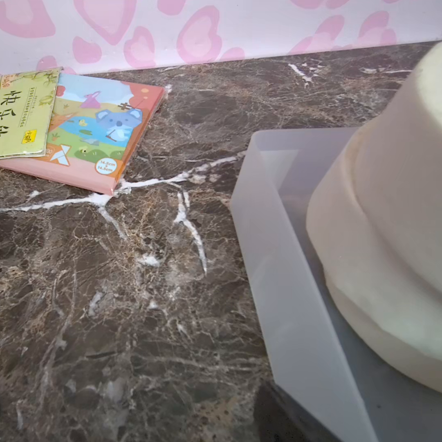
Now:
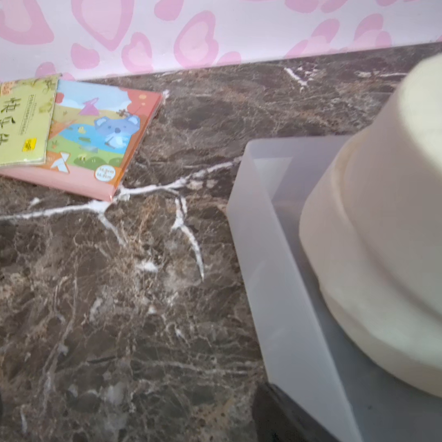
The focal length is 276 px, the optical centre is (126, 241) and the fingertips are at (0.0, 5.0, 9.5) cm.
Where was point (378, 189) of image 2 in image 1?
[396, 171]
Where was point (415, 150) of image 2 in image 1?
[435, 129]
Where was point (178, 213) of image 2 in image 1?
[180, 207]
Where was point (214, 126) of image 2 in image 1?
[217, 121]
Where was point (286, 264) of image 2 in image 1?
[295, 257]
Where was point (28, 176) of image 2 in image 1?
[27, 169]
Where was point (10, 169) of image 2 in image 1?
[9, 161]
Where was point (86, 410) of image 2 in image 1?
[85, 406]
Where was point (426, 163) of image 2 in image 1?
out of view
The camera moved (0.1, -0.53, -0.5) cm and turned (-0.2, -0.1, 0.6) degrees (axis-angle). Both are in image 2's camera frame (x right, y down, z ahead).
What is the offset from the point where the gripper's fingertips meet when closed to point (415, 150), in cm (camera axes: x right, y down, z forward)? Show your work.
Match in image 1: (435, 129)
Lens distortion: small
Without the rotation = (435, 129) rotated by (0.2, 0.1, -0.6) degrees = (435, 124)
Disparity in y = 124 − 150 = -26 px
Pixels from centre = 124 − 241 = -117 px
Depth = (focal length × move down − pixels from centre × move ahead) / disparity = (276 × (-0.53) − (-117) × (-0.5)) / (-26) = (-146.28 − 58.5) / (-26) = -204.78 / (-26) = 7.9 cm
Right of the camera ≈ 8.4 cm
Down from the camera ≈ -2.4 cm
From the fingertips = (right, down, depth) − fingertips = (8.4, -2.4, 7.9) − (0.0, 5.0, 9.5) = (8.4, -7.4, -1.6) cm
Between the fingers? no
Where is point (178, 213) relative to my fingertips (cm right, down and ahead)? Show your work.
Match in image 1: (180, 207)
Lens distortion: small
Without the rotation = (180, 207) rotated by (0.2, 0.1, -0.6) degrees = (180, 205)
Disparity in y = 205 − 213 = -8 px, too small to triangulate
Depth by eye ≈ 22.0 cm
Right of the camera = (x − centre x) × depth / focal length = (178 − 126) × 22.0 / 276 = 4.1 cm
Down from the camera = (y − centre y) × depth / focal length = (213 − 241) × 22.0 / 276 = -2.2 cm
From the fingertips = (right, down, depth) − fingertips = (4.1, -2.2, 22.0) − (0.0, 5.0, 9.5) = (4.1, -7.2, 12.5) cm
Between the fingers? no
